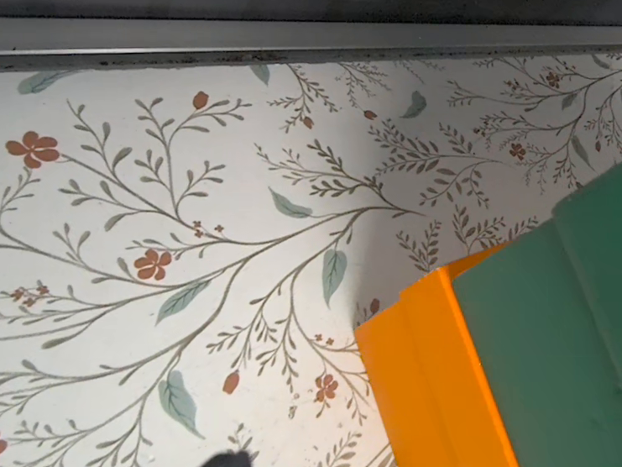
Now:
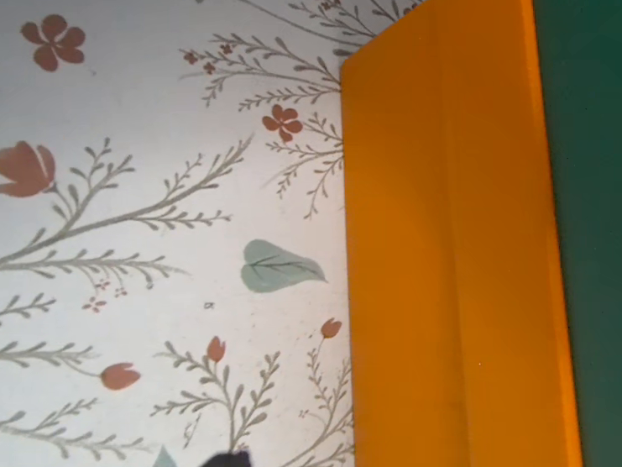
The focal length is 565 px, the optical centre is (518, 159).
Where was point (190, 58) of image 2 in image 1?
out of view
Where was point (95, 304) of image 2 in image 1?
out of view
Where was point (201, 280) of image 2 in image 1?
out of view
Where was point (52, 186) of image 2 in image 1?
out of view
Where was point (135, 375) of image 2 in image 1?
out of view
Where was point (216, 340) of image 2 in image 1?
out of view
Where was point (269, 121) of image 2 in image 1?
out of view
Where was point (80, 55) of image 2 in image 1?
out of view
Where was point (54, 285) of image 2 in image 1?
out of view
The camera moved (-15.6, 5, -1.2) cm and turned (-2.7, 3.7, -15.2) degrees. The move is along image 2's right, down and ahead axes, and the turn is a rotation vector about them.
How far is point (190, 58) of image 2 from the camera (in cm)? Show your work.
Same point in image 1: out of view, so can't triangulate
Estimated depth ≈ 20.8 cm
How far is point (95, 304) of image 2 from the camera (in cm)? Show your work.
Same point in image 1: out of view, so can't triangulate
Estimated depth ≈ 17.4 cm
